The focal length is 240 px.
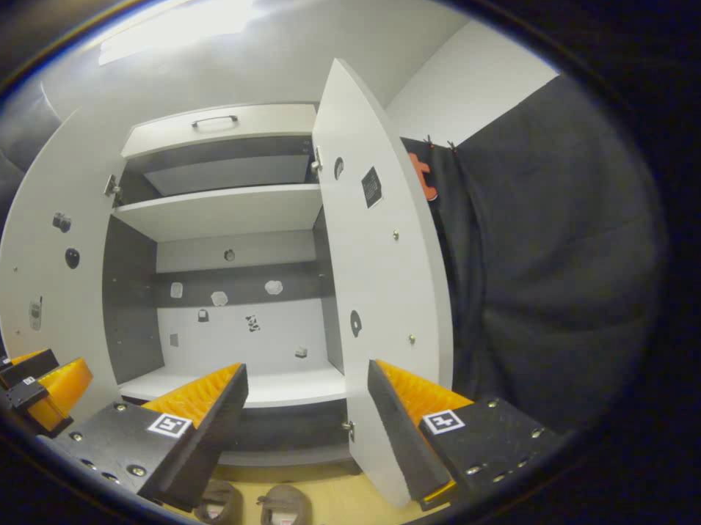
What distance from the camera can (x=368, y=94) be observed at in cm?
20.0

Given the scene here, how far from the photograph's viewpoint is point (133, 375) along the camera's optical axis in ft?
0.983

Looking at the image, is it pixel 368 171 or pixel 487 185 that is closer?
pixel 368 171

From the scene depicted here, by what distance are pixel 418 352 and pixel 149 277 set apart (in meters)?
0.675

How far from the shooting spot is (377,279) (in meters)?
0.238

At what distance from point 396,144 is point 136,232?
62.7cm

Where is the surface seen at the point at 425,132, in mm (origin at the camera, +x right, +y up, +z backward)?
(534, 954, -1274)

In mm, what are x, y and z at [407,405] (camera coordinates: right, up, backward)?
(30, -73, -88)

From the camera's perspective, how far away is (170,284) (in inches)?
20.50

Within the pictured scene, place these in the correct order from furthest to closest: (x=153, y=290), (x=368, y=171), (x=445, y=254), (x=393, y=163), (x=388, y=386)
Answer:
(x=445, y=254), (x=153, y=290), (x=368, y=171), (x=393, y=163), (x=388, y=386)

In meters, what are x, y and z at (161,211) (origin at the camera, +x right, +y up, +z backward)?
(-0.400, 0.132, -0.373)

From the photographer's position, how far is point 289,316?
61.0 centimetres

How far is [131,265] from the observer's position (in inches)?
15.08

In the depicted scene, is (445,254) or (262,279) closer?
(262,279)

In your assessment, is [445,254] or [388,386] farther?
[445,254]

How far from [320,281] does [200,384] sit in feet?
1.744

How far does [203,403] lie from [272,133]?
53.3cm

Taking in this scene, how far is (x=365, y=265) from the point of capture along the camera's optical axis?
0.874 ft

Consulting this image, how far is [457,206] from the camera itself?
37.35 inches

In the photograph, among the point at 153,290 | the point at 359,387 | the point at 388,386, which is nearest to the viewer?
the point at 388,386

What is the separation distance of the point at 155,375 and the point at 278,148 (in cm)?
72.8

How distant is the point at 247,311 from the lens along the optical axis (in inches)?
22.72

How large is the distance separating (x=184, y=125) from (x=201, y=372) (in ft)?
2.432
